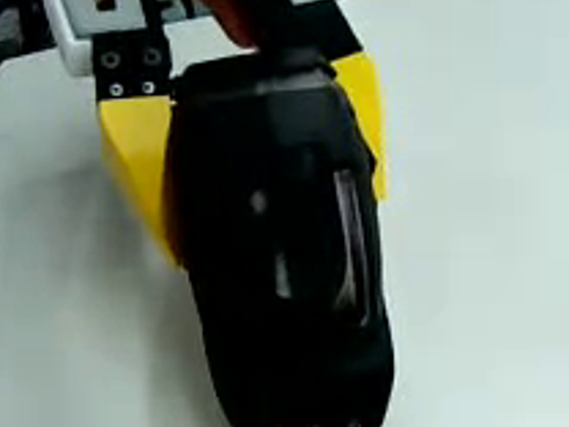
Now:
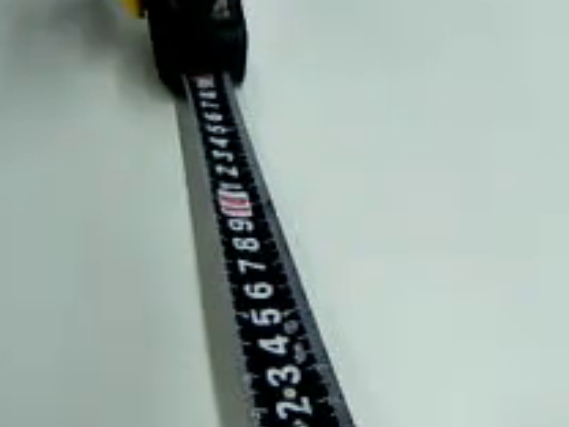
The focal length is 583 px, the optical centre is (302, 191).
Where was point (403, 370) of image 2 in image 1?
out of view
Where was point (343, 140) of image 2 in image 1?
out of view
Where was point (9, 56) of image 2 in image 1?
out of view
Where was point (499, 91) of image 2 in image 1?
out of view
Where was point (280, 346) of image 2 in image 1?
out of view
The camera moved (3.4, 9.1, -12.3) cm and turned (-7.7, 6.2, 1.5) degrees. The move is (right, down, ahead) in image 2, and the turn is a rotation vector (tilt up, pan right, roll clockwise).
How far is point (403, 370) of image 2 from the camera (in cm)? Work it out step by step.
Match in image 1: out of view, so can't triangulate
Depth ≈ 15.9 cm
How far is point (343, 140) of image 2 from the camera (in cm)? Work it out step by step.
Match in image 1: out of view, so can't triangulate
Depth ≈ 24.2 cm
